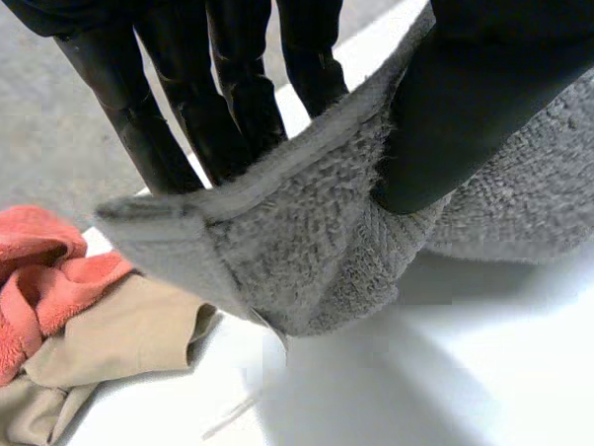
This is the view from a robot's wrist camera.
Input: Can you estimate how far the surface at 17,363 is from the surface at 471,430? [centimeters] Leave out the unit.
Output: 28.2
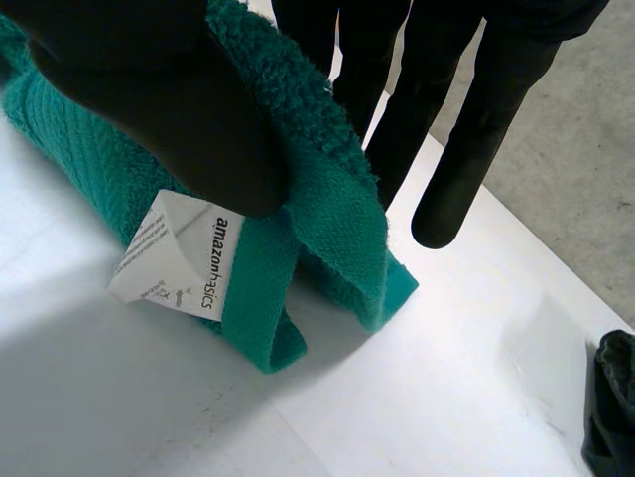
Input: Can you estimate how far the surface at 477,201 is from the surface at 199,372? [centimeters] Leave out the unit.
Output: 46.0
